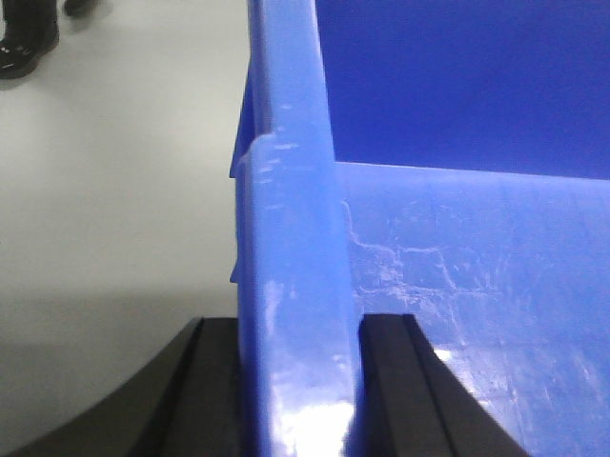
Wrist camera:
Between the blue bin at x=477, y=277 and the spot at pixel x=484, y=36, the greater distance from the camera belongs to the blue bin at x=477, y=277.
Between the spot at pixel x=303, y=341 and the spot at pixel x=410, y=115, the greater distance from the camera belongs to the spot at pixel x=410, y=115.
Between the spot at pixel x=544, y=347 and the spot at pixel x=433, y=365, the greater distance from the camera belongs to the spot at pixel x=544, y=347.
